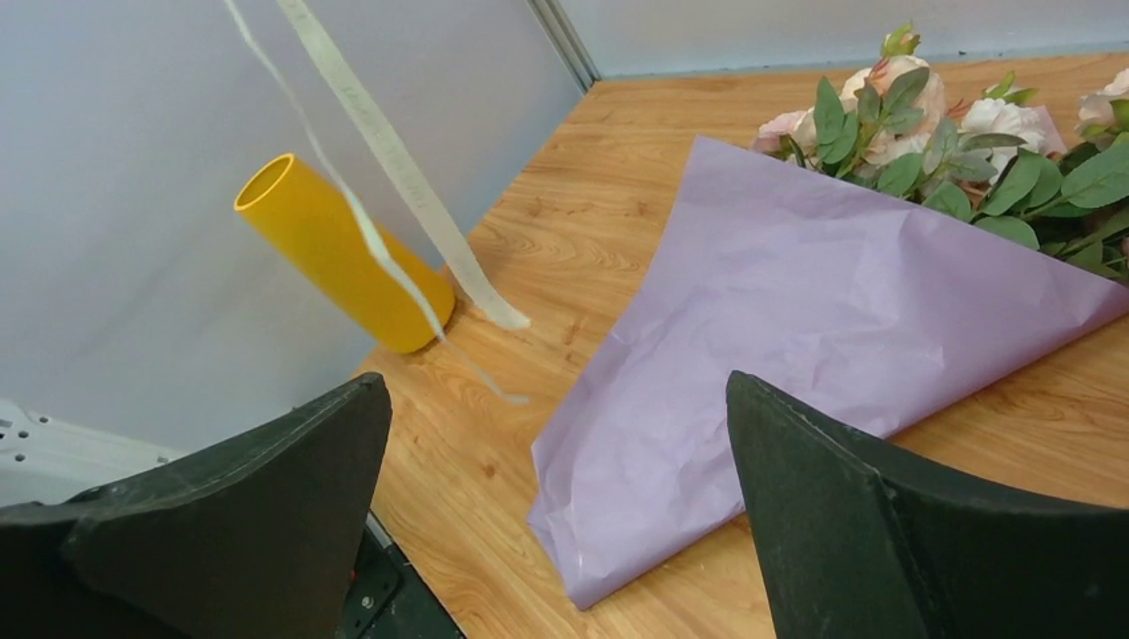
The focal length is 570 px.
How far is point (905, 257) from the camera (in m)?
0.367
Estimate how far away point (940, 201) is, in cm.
39.4
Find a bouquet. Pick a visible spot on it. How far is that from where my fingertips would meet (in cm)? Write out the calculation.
Where the fingertips would meet: pixel (535, 385), depth ≈ 14.9 cm
Bouquet: pixel (832, 282), depth ≈ 38.9 cm
Forward = object depth − fingertip depth = 38.9 − 14.9 = 24.0 cm
Right of the fingertips ≈ 19.3 cm
Down from the fingertips ≈ -4.1 cm
Distance = √(forward² + right² + down²) = √(24.0² + 19.3² + (-4.1)²) = 31.1 cm
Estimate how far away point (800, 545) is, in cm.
10.2
